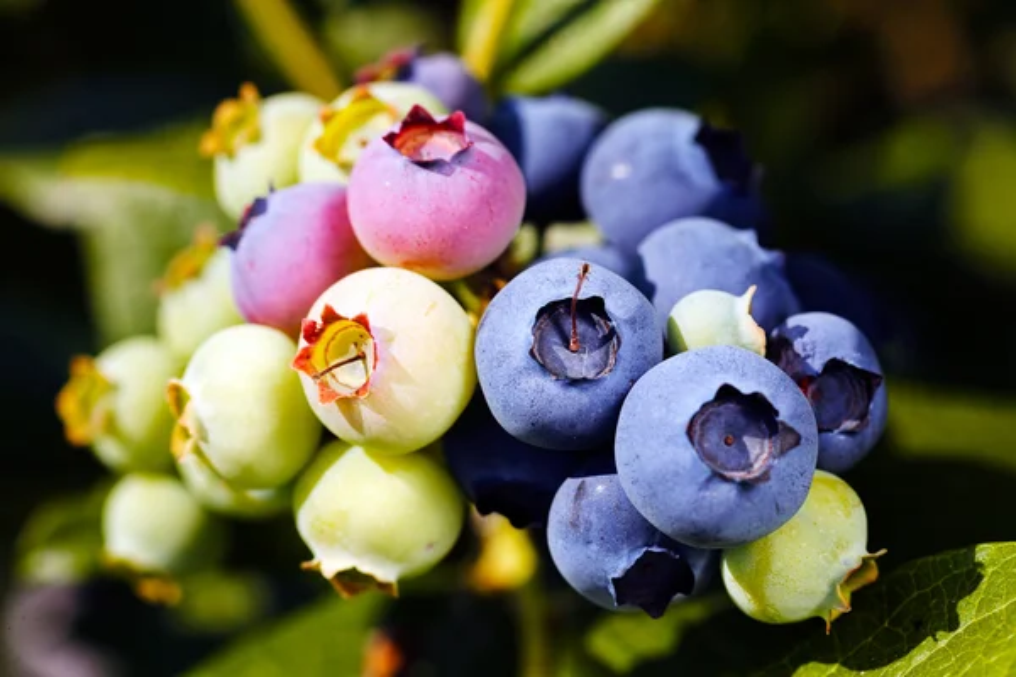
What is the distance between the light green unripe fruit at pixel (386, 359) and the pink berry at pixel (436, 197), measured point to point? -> Roughly 1.4 centimeters
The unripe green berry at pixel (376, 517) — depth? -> Roughly 13.9 centimeters
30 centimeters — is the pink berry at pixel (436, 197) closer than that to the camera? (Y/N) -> Y
